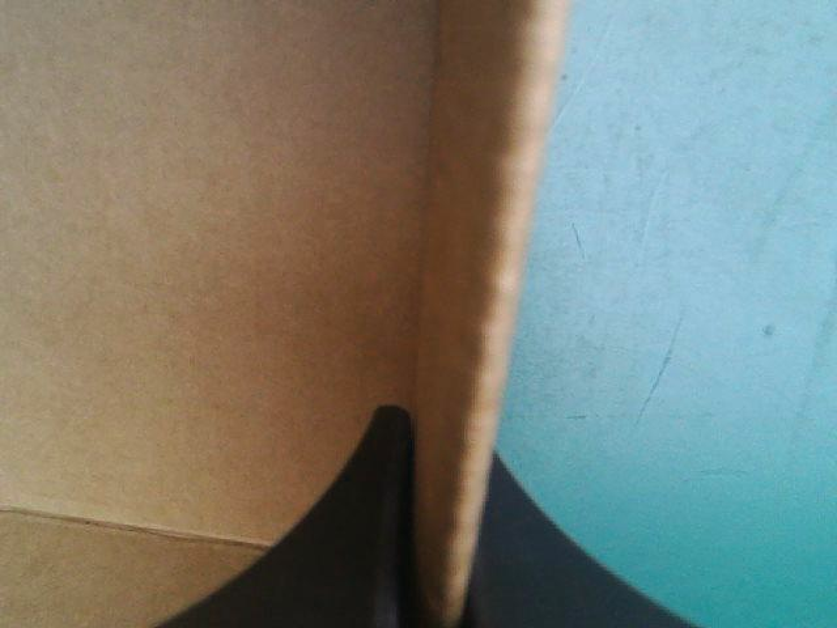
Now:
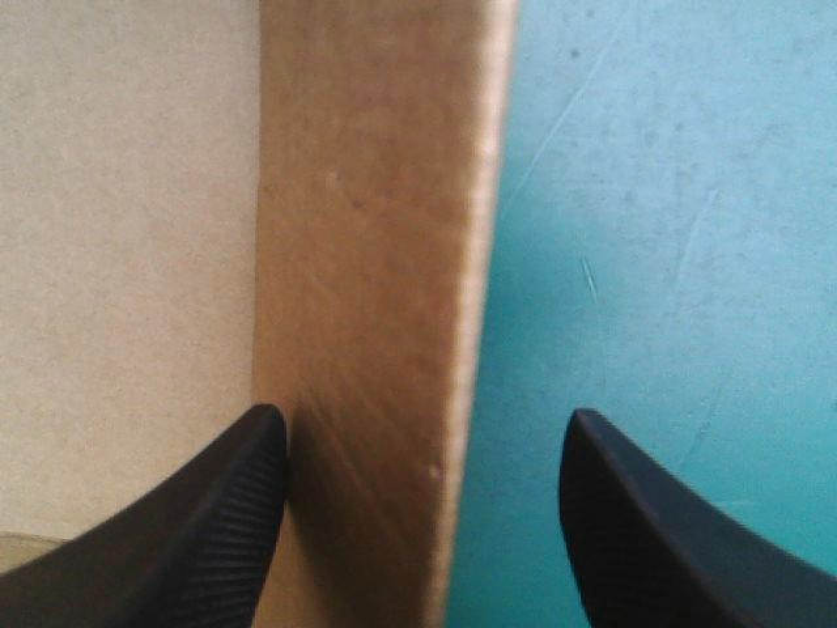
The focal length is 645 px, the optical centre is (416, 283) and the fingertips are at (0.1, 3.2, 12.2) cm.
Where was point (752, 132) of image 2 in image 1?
[689, 131]
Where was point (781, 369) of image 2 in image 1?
[722, 304]
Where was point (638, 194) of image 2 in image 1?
[612, 176]
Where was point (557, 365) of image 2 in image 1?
[558, 307]
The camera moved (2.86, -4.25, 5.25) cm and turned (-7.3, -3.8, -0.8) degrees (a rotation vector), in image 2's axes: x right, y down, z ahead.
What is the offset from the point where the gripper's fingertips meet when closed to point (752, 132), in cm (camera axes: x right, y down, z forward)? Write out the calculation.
Same point in image 1: (689, 131)
Lens distortion: small
With the camera's turn undone = (689, 131) rotated by (7.3, 3.8, 0.8) degrees = (756, 39)
Disparity in y = 39 - 132 = -93 px
Pixels from centre = 39 - 283 = -244 px
Depth = (focal length * move down - pixels from centre * move ahead) / disparity = (645 * (-4.25) - (-244) * 5.25) / (-93) = (-2741.25 - (-1281)) / (-93) = -1460.25 / (-93) = 15.7 cm
Right of the camera = (x - centre x) * depth / focal length = (752 - 416) * 15.7 / 645 = 8.2 cm
Down from the camera = (y - centre y) * depth / focal length = (132 - 283) * 15.7 / 645 = -3.7 cm
From the fingertips = (right, down, depth) - fingertips = (8.2, -3.7, 15.7) - (0.1, 3.2, 12.2) = (8.1, -6.9, 3.5) cm
Between the fingers? no
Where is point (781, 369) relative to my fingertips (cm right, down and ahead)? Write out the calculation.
Same point in image 1: (722, 304)
Lens distortion: small
With the camera's turn undone = (722, 304) rotated by (7.3, 3.8, 0.8) degrees = (778, 226)
Disparity in y = 226 - 369 = -143 px
Pixels from centre = 226 - 283 = -57 px
Depth = (focal length * move down - pixels from centre * move ahead) / disparity = (645 * (-4.25) - (-57) * 5.25) / (-143) = (-2741.25 - (-299.25)) / (-143) = -2442 / (-143) = 17.1 cm
Right of the camera = (x - centre x) * depth / focal length = (781 - 416) * 17.1 / 645 = 9.7 cm
Down from the camera = (y - centre y) * depth / focal length = (369 - 283) * 17.1 / 645 = 2.3 cm
From the fingertips = (right, down, depth) - fingertips = (9.7, 2.3, 17.1) - (0.1, 3.2, 12.2) = (9.6, -0.9, 4.9) cm
Between the fingers? no
